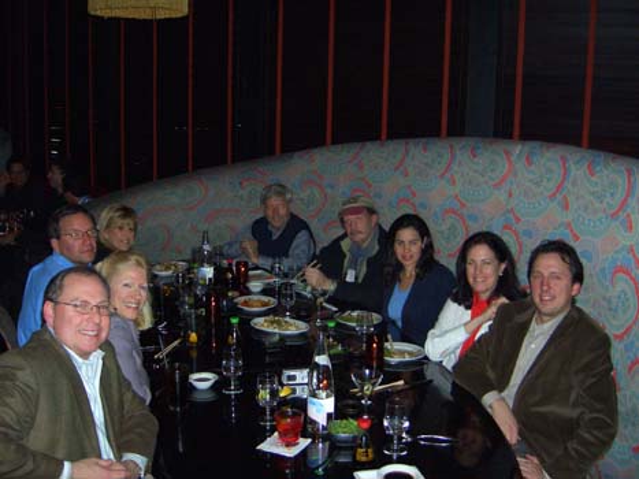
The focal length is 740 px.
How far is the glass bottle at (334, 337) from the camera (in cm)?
301.0
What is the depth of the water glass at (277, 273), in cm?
415.2
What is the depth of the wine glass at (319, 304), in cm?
373.4
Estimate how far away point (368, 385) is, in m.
2.391
